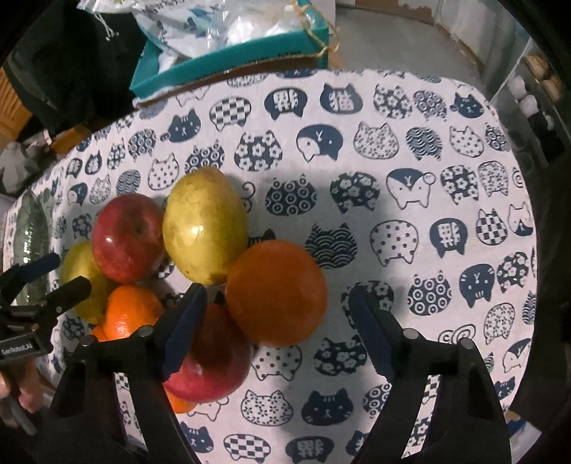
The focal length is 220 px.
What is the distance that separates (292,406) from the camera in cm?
13.5

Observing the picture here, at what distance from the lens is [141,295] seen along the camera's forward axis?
139 mm

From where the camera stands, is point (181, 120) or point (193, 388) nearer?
point (193, 388)

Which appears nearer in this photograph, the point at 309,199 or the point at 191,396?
the point at 191,396

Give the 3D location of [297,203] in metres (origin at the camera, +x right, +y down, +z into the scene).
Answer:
(0.017, -0.022, 0.175)

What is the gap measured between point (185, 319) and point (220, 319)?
0.123ft

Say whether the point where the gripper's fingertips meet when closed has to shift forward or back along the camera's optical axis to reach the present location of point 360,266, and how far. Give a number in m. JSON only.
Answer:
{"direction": "forward", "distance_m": 0.028}

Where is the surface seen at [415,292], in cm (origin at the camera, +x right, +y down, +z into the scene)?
(10.9, 4.8, 14.3)

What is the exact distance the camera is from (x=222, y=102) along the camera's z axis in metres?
0.183

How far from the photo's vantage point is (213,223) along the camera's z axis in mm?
123

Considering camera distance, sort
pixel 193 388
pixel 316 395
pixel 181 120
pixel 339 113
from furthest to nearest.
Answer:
pixel 181 120
pixel 339 113
pixel 316 395
pixel 193 388

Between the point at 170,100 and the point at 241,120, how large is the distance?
0.095 meters

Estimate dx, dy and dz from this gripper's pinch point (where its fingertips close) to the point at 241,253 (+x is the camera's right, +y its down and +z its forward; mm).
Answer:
(-23, -22, 10)

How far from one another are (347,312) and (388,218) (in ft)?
0.263

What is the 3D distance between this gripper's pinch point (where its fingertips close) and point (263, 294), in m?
0.020

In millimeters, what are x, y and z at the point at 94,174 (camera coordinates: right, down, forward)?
(-239, -75, 208)

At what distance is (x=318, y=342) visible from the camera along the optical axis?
0.151 meters

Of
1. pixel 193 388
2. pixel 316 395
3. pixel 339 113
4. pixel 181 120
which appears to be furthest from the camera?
pixel 181 120

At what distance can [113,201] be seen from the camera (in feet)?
0.447

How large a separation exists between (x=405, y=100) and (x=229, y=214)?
7.61 inches

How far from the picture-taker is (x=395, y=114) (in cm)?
16.1

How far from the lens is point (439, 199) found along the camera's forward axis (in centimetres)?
14.9

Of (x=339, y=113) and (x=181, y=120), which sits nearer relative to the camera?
(x=339, y=113)

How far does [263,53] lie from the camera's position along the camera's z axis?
0.859 ft

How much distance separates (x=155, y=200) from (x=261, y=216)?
110mm

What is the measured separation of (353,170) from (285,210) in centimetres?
6.6

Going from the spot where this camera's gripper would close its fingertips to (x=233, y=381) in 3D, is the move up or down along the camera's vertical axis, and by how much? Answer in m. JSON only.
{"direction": "down", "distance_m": 0.052}
